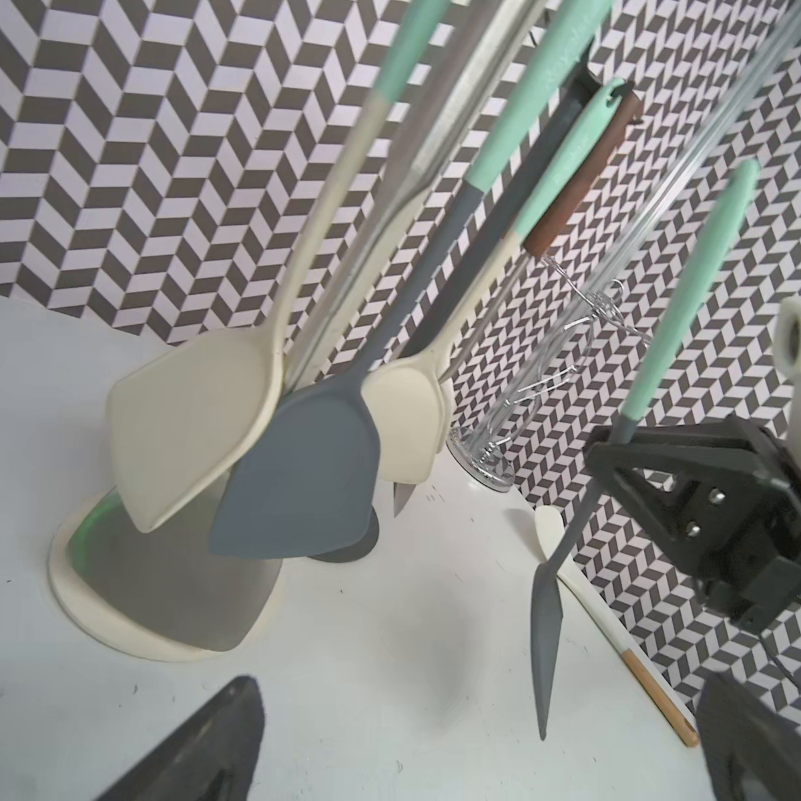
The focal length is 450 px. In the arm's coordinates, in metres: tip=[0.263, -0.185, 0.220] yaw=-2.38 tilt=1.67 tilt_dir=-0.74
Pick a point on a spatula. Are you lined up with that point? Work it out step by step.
Spatula: at (721, 231)
Going straight down, the gripper lands: below the image
Error right in the image ≈ 0.037 m
Error up in the image ≈ 0.128 m
Image right, in the arm's axes = (cos(yaw), sin(yaw)) = (cos(-2.38), sin(-2.38)) = (-0.724, -0.690)
Image up, in the arm's axes = (-sin(yaw), cos(yaw)) = (0.690, -0.724)
Move = error right · image right + error up · image up = 0.037 · (-0.724, -0.690) + 0.128 · (0.690, -0.724) = (0.062, -0.118) m
Goal = tip + move = (0.263, -0.185) + (0.062, -0.118) = (0.325, -0.303) m
Length of the move = √(0.062² + (-0.118)²) = 0.133 m
Lined up (within 0.02 m)? 0.133 ≥ 0.02, so no
